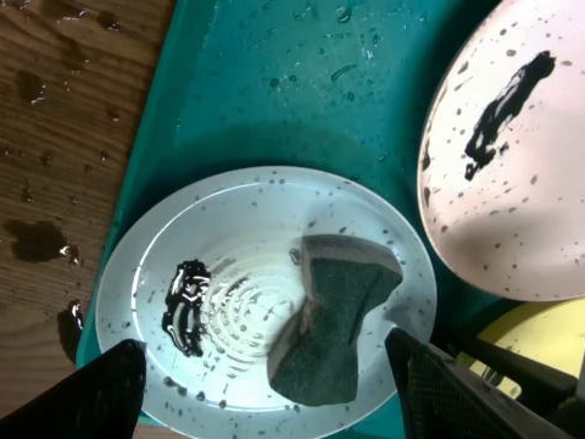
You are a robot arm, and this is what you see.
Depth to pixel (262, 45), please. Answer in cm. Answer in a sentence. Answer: Seen from the camera, pixel (262, 45) lies at a depth of 18.2 cm.
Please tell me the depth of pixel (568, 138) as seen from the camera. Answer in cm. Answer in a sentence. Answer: The camera sees pixel (568, 138) at a depth of 20.9 cm.
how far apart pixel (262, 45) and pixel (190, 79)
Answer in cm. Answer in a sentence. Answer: From pixel (262, 45) to pixel (190, 79) it is 3.7 cm.
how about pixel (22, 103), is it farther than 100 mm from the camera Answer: yes
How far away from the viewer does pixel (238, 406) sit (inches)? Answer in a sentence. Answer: The z-distance from the camera to pixel (238, 406) is 10.3 in.
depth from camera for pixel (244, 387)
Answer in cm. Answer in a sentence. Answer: The camera sees pixel (244, 387) at a depth of 25.7 cm.
